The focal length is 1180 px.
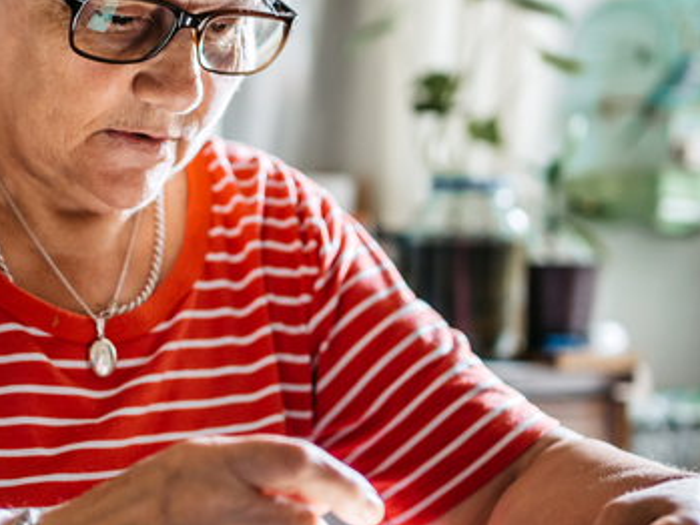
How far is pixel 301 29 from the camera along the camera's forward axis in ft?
9.80

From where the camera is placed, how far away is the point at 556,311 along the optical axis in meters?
2.43

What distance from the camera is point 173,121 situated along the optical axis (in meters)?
0.95

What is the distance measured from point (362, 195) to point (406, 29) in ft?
1.42

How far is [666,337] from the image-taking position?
11.4ft

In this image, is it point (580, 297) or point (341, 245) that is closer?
point (341, 245)

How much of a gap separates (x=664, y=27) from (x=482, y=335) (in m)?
1.44

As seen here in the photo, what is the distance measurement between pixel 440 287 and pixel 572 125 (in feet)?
4.12

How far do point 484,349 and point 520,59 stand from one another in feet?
3.21

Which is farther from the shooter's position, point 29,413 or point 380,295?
point 380,295

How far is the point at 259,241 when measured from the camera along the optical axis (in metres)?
1.12

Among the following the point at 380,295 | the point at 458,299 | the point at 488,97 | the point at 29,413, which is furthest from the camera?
the point at 488,97

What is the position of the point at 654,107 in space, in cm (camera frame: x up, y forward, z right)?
(43, 332, 85)

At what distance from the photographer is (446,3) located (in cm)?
295

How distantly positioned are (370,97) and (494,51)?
1.13ft

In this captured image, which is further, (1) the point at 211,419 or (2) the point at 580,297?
(2) the point at 580,297

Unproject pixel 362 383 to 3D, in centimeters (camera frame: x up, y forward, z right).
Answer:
(-11, 107, 1)

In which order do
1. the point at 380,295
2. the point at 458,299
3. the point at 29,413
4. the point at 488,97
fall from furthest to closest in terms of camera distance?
the point at 488,97, the point at 458,299, the point at 380,295, the point at 29,413

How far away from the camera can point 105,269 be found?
3.43ft

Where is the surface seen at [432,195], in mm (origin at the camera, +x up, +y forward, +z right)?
(139, 2436, 168)

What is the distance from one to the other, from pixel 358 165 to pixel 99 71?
2.09m

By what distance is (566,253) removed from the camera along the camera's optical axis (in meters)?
2.94

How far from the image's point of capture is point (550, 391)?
222cm
